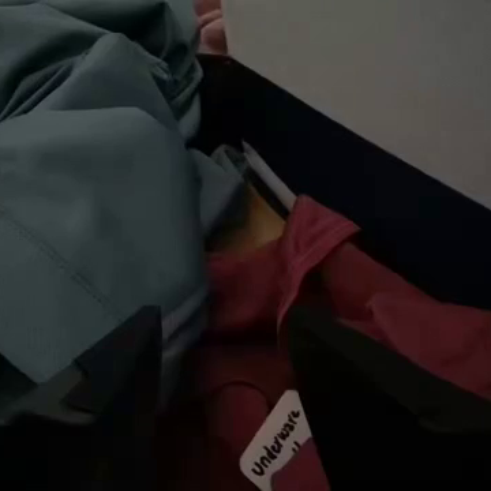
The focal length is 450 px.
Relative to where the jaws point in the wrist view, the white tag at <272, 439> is 3 in down.
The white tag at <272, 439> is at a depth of 7 in.
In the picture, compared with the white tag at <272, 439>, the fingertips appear higher.
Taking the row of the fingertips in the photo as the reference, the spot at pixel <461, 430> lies below it.
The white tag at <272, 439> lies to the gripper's right.
